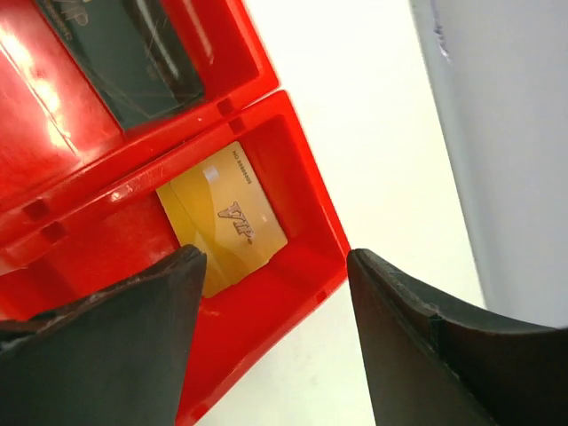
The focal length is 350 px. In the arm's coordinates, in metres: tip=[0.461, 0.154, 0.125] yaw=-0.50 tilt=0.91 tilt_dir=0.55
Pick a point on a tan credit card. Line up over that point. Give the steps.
Tan credit card: pixel (216, 204)
Spot straight below the gripper: (200, 224)
Error right in the image: about 0.010 m
Error up in the image: about 0.012 m
Image right, in the arm's axes = (cos(yaw), sin(yaw)) = (cos(-0.50), sin(-0.50)) = (0.878, -0.479)
Image up, in the arm's axes = (-sin(yaw), cos(yaw)) = (0.479, 0.878)
Move = error right * image right + error up * image up = 0.010 * (0.878, -0.479) + 0.012 * (0.479, 0.878) = (0.015, 0.006) m
New position = tip + move = (0.461, 0.154) + (0.015, 0.006) = (0.476, 0.160) m
Distance to move = sqrt(0.015^2 + 0.006^2) = 0.016 m
Lined up already (within 0.02 m)? 0.016 < 0.02, so yes
